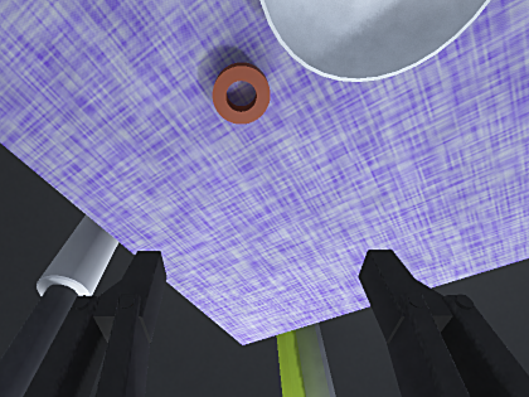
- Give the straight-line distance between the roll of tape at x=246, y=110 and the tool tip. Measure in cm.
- 21.4 cm
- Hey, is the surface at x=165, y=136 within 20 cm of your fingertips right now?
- No
